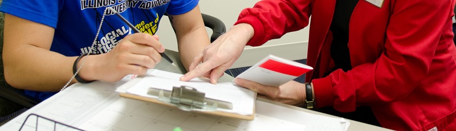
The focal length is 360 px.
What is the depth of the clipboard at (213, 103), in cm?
60.3
